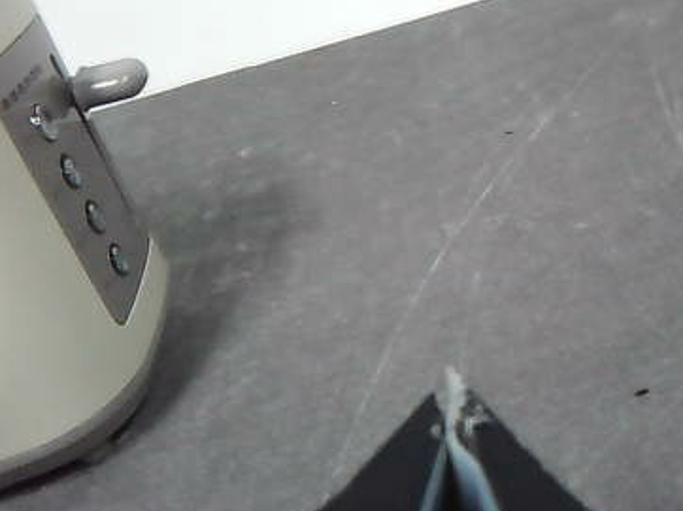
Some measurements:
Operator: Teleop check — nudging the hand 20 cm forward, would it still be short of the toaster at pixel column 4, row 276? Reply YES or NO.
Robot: NO
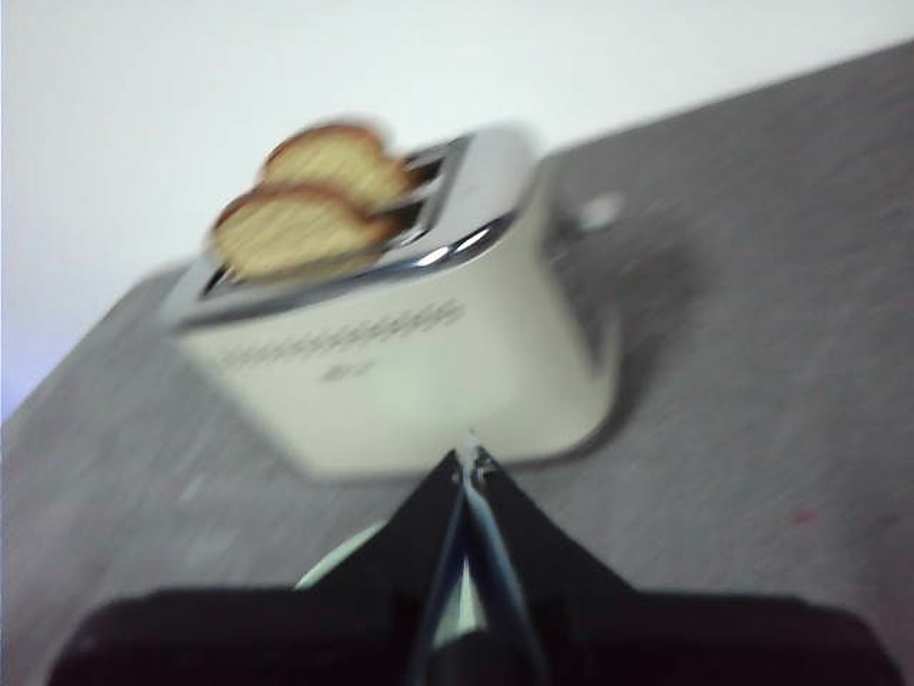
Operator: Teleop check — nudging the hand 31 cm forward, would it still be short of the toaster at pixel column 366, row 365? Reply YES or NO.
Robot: NO
